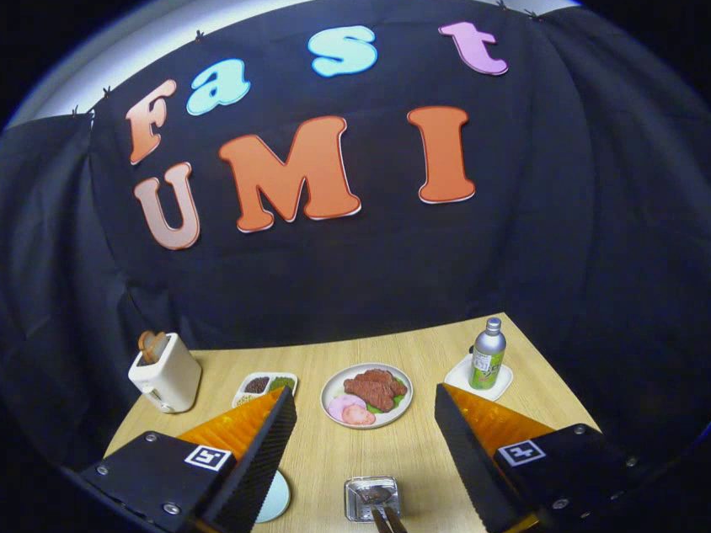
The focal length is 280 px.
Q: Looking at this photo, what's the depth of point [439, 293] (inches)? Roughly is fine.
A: 31
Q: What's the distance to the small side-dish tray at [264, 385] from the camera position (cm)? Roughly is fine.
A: 60
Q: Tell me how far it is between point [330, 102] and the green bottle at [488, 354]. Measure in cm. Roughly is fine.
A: 75
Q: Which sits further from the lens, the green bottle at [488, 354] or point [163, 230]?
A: point [163, 230]
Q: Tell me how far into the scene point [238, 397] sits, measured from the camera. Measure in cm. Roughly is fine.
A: 56
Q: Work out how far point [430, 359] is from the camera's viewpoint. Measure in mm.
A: 622
